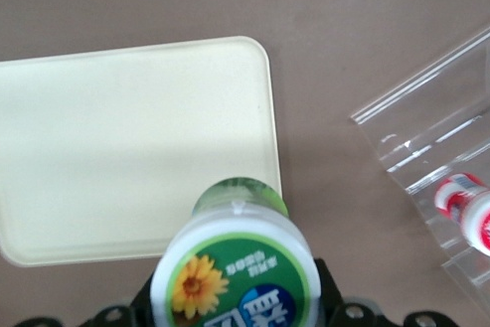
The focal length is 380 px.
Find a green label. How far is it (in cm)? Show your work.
Pixel: (238, 308)
Opposite edges: (168, 301), (308, 301)
Apparent span = 308 − 168 = 140 px
Real span ≈ 4.4 cm
Depth = focal length × real span / apparent span = 380 × 4.4 / 140 = 11.9 cm
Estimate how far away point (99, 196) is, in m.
0.492
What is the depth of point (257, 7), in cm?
45.4
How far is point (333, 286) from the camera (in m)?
0.122
